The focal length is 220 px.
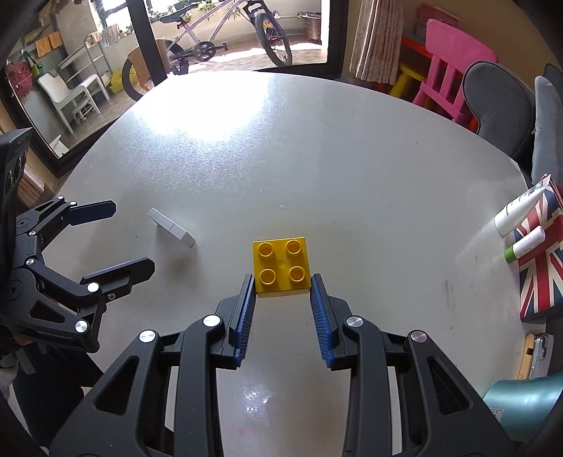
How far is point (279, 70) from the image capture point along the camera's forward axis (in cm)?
108.3

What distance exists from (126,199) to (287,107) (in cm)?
25.7

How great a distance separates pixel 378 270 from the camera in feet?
0.552

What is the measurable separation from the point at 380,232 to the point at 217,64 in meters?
2.056

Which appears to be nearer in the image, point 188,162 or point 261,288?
point 261,288

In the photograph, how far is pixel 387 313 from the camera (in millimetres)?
151

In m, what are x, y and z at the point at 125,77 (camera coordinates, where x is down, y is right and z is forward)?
(-1.035, -1.072, 0.909)

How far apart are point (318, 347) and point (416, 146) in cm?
27.4

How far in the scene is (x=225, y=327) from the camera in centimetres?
8.0

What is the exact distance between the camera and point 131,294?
167 mm

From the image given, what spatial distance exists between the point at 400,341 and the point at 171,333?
0.169 meters

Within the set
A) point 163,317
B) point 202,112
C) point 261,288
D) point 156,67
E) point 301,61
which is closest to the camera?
point 261,288

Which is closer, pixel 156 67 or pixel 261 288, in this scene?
pixel 261 288

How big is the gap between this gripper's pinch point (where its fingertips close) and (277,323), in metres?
0.044

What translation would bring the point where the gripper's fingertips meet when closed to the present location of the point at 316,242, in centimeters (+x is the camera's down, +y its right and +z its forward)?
(-2.4, 2.9, 5.5)

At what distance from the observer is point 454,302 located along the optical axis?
146 millimetres

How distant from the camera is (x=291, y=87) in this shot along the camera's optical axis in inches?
12.50

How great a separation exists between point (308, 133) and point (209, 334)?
24.7 centimetres

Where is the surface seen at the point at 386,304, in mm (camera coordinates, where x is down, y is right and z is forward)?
(63, 85, 154)

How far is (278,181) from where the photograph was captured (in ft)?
0.712

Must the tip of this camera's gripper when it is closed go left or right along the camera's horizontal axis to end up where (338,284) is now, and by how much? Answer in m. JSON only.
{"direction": "right", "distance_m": 0.044}

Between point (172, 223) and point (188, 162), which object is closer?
point (172, 223)

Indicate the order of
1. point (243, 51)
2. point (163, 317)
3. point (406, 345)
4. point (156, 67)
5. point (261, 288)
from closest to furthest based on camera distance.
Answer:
point (406, 345)
point (261, 288)
point (163, 317)
point (156, 67)
point (243, 51)

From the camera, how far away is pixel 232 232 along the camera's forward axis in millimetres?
192

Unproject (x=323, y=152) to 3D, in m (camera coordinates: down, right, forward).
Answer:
(-0.086, 0.048, 0.234)

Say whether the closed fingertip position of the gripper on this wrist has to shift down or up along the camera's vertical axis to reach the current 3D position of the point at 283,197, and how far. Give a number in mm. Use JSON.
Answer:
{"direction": "up", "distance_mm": 66}

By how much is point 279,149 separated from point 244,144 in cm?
4.6
